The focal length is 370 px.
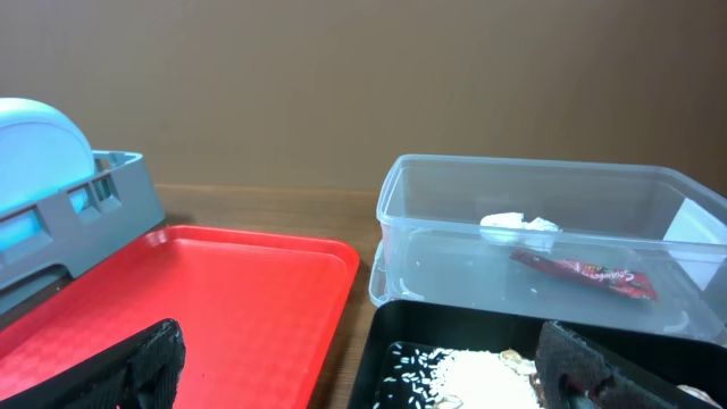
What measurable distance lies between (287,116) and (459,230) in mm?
397

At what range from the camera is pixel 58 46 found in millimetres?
618

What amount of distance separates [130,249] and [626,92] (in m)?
0.70

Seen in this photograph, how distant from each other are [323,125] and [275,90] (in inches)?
3.70

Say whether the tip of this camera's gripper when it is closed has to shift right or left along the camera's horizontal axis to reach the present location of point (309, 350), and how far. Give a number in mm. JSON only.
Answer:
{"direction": "left", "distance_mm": 44}

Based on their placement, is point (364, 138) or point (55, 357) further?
point (364, 138)

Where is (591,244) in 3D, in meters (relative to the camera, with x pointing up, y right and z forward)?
(-0.033, 0.187, 0.296)

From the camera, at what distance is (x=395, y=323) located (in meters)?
0.32

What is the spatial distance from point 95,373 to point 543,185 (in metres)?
0.47

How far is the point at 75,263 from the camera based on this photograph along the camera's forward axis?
42.7 centimetres

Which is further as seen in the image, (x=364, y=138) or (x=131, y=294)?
(x=364, y=138)

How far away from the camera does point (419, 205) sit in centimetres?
49.2

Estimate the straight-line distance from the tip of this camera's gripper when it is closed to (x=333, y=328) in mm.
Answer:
244

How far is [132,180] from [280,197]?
21.4cm

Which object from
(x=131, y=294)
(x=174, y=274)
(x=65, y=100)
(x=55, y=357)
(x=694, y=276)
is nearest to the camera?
(x=694, y=276)

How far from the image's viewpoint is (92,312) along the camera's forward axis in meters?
0.37

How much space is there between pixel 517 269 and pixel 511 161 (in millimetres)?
170

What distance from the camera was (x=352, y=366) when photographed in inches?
12.18

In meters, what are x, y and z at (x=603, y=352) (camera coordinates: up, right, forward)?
(-0.030, 0.049, 0.073)

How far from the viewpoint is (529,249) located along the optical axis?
1.014 feet

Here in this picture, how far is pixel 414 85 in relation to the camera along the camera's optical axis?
1.827 feet

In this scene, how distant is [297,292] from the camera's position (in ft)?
1.29

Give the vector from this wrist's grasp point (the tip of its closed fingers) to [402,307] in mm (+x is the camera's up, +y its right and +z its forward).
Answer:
(-55, 37, 223)

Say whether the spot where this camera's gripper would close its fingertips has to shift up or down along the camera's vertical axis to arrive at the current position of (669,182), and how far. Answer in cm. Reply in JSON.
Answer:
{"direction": "up", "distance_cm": 5.8}

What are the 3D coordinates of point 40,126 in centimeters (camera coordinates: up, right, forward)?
(7.9, -32.9, 37.6)

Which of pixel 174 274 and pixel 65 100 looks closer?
pixel 174 274

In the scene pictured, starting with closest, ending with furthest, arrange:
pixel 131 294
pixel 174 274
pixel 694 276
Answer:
pixel 694 276 → pixel 131 294 → pixel 174 274
